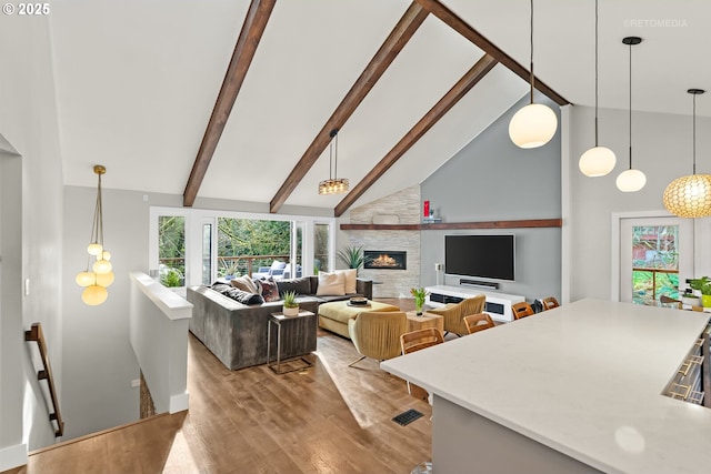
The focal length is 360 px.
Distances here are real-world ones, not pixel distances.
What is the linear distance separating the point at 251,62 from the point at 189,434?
3.80 meters

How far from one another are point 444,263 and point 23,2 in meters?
7.12

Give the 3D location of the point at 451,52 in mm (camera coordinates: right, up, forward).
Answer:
(1326, 2545, 4906)

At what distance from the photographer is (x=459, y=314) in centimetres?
479

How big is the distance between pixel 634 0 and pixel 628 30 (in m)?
0.40

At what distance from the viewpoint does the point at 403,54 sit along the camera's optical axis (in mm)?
4699

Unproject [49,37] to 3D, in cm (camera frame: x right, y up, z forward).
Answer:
(-281, 184, 327)

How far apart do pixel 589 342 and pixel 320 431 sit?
2019 millimetres

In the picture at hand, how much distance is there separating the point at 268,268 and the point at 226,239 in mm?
2601

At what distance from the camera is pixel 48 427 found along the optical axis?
11.0 ft

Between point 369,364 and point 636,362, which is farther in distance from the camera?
point 369,364

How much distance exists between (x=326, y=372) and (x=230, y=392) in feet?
3.43

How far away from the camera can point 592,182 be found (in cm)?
558

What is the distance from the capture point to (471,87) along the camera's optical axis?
5.61m

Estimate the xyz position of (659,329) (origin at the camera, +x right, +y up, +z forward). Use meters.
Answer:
(2.05, -0.62, 2.40)

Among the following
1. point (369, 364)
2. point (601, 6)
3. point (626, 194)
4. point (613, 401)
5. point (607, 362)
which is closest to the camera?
point (613, 401)

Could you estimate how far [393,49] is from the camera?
427 cm

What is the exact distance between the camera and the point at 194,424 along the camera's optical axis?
2.89 m

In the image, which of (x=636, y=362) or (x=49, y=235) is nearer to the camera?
(x=636, y=362)

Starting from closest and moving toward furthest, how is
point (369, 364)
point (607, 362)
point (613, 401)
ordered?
point (613, 401), point (607, 362), point (369, 364)

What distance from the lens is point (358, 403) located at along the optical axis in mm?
3283

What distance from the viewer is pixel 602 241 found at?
5492mm

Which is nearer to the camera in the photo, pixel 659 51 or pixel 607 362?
pixel 607 362
